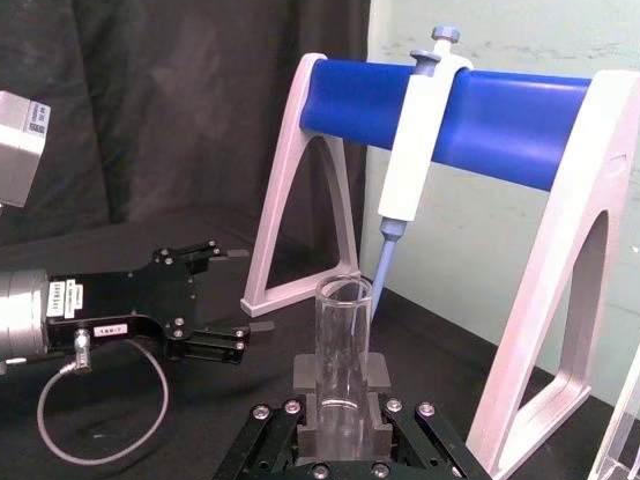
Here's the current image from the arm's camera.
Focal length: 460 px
Query: How far does the tube located at x=342, y=341 sit from pixel x=162, y=96?
[A] 31.4 cm
[B] 65.0 cm
Result: B
Query: Distance from camera: which is greater, pixel x=445, y=248 or pixel x=92, y=384?
[A] pixel x=445, y=248
[B] pixel x=92, y=384
Result: A
Query: Which is at a greater distance from the camera, the tube located at x=342, y=341 or pixel x=311, y=133?
[A] pixel x=311, y=133
[B] the tube located at x=342, y=341
Result: A
Query: Using depth, how far is pixel x=268, y=360 from pixel x=445, y=248?
[A] 50.3 cm
[B] 87.4 cm
[C] 16.6 cm
[D] 28.9 cm
Result: A
Query: Estimate the distance from the camera to pixel x=407, y=433.
[A] 3.1 cm
[B] 6.4 cm
[C] 1.5 cm
[D] 13.3 cm
Result: D
Query: From where the camera sits, does pixel x=268, y=360 lie nearer than pixel x=162, y=96?
[A] Yes
[B] No
Result: A
